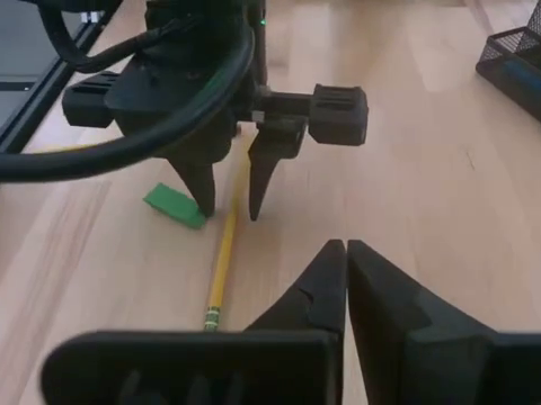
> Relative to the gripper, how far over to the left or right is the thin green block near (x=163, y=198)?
Left by 0.126 m.
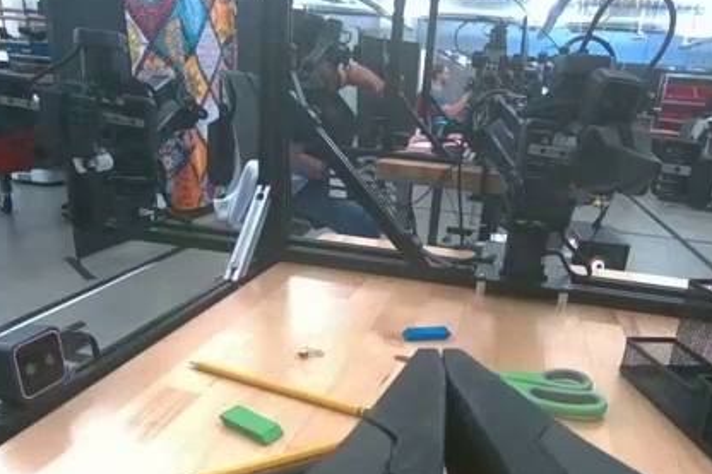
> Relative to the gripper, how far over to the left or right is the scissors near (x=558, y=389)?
Right by 0.139 m.
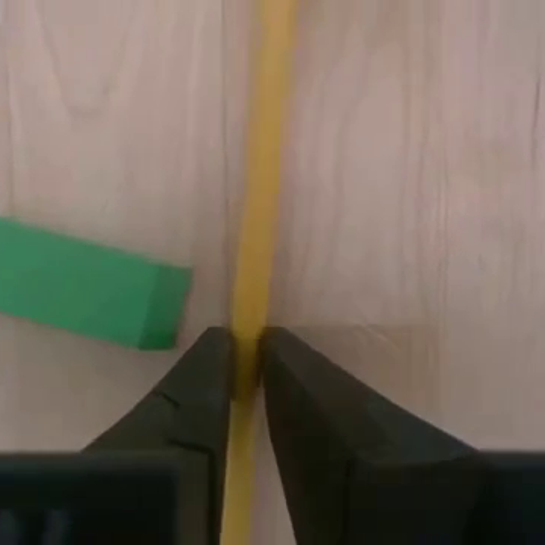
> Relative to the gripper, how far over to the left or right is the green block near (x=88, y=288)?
Left by 0.034 m.
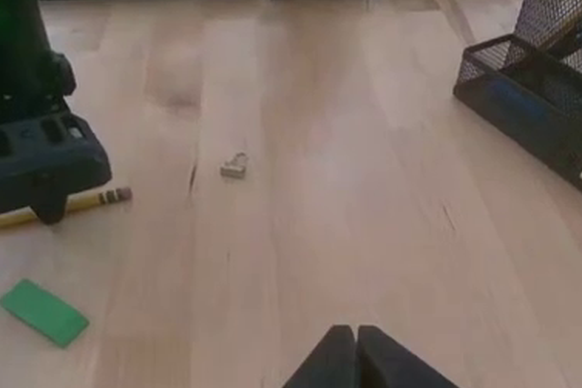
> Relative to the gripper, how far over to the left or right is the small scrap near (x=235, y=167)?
Left by 0.062 m.
